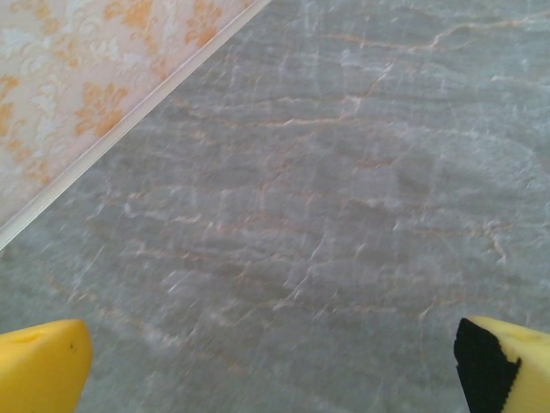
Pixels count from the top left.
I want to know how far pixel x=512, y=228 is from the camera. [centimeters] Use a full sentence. In this image, the depth of pixel x=512, y=228 is roughly 18.3 cm.
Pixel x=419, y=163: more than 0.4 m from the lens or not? No
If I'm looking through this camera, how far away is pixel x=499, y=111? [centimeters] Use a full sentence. Relative to the camera, pixel x=499, y=111 sits at a depth of 22.7 cm.
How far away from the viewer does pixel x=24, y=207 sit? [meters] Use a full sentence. Looking through the camera, pixel x=24, y=207 is about 0.281 m away.
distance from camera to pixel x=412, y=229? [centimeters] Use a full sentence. Seen from the camera, pixel x=412, y=229 lies at a depth of 18.8 cm.
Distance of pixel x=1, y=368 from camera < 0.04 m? No
